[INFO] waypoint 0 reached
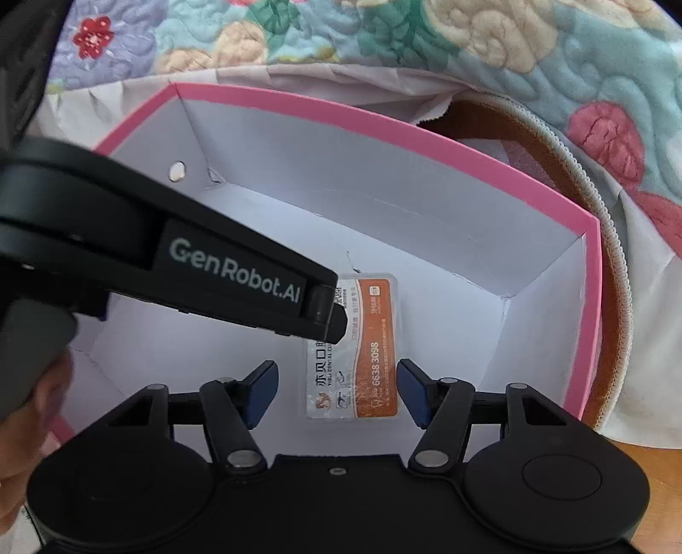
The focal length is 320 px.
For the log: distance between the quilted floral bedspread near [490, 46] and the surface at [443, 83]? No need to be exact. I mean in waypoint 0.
It comes to 5 cm.
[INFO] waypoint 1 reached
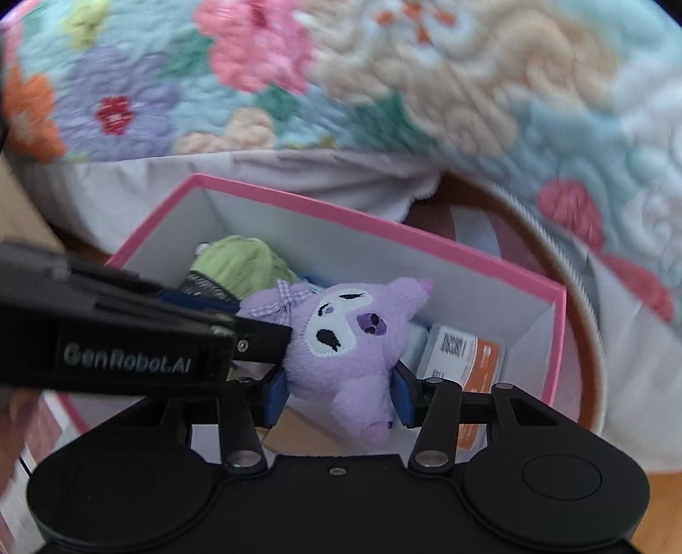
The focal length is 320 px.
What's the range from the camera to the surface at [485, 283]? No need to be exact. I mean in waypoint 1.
That's 16 cm.
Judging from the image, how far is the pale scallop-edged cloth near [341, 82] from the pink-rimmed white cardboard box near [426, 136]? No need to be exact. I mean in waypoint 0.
The distance is about 8 cm.
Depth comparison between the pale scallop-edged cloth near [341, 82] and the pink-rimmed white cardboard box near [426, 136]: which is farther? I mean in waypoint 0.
My answer is the pale scallop-edged cloth.
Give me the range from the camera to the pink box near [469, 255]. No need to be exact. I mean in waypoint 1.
Around 15 cm.
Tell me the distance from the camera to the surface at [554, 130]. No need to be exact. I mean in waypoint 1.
I'd estimate 9 cm.
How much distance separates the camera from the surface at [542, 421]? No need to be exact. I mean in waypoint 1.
7 cm or so.
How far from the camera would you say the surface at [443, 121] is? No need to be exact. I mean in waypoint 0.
It's about 17 cm away.
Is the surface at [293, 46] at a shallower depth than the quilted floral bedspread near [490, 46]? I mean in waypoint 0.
no
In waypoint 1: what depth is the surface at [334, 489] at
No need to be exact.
Depth: 5 cm.
